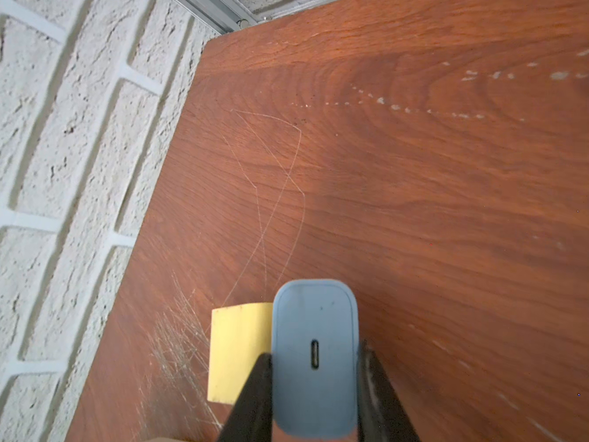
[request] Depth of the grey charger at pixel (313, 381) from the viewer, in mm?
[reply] 89 mm
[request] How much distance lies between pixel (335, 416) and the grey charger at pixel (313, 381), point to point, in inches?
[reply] 0.4 in
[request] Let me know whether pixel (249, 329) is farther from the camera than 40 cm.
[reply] no
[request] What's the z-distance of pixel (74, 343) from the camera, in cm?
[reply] 36.9 cm
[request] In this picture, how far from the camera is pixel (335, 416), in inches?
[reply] 3.4 in
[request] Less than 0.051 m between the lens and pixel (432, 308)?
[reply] no
